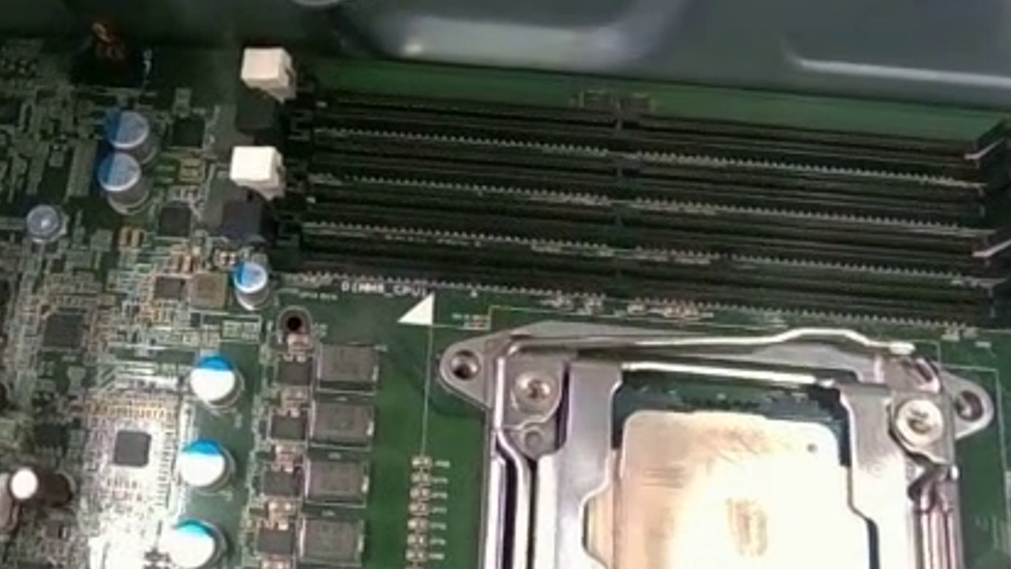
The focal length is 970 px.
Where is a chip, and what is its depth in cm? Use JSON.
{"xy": [328, 540], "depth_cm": 16.4}
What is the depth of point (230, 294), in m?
0.182
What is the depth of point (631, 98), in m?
0.194
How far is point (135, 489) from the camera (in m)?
0.172
